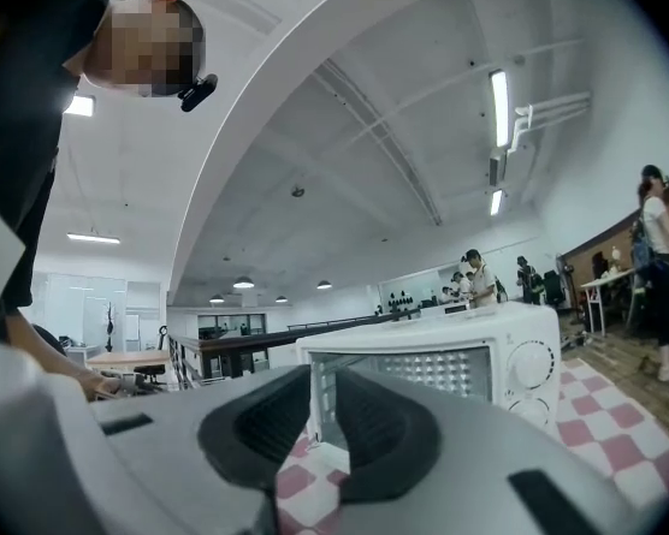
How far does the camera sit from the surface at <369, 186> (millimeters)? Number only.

3659

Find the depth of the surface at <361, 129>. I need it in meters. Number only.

2.359

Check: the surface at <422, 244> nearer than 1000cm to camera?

yes

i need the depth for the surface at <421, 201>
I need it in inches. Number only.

160.7

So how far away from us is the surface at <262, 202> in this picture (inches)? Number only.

141.3

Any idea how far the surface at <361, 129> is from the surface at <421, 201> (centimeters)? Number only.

246.0

